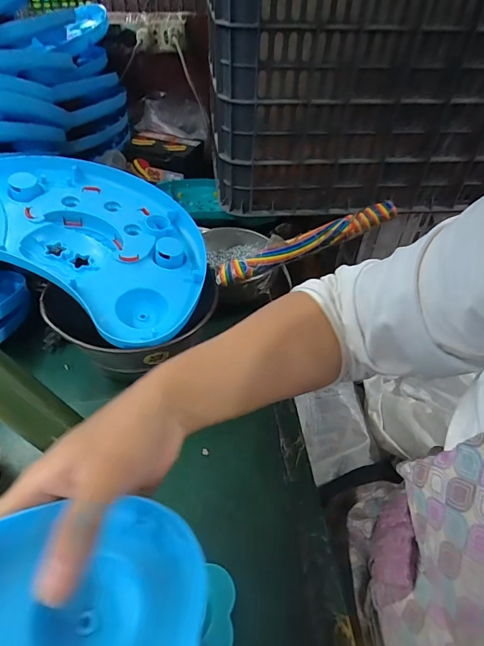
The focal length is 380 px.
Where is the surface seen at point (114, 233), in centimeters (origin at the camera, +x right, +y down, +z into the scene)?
(-16.1, -11.3, 48.5)

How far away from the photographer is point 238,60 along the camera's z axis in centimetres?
52.4

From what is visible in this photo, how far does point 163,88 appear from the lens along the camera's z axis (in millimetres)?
840

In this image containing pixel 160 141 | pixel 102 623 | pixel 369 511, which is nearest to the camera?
pixel 102 623

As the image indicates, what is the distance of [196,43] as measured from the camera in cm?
76.2

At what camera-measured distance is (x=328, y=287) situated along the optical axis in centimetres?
36.2

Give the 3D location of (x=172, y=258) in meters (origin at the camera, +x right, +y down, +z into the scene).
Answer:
(-0.083, -0.077, 0.457)

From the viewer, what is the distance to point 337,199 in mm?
645

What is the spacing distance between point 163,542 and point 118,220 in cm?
38.1

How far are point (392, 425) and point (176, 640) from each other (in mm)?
507

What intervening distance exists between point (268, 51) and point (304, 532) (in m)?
0.56

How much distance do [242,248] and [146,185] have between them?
17.4 centimetres

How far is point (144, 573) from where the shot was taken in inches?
8.88

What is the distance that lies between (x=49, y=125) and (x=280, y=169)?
0.36 m

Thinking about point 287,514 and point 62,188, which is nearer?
point 287,514

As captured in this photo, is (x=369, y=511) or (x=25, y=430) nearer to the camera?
(x=25, y=430)

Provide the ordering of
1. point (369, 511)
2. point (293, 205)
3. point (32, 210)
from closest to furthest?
point (369, 511), point (32, 210), point (293, 205)

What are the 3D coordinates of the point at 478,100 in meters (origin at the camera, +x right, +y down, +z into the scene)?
(0.322, -0.302, 0.521)

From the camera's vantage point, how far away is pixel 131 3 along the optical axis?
1.05 meters

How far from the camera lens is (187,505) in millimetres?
358

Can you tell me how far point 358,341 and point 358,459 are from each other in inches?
15.56

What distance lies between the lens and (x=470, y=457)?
20.2 centimetres

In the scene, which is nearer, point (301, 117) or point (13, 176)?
point (13, 176)
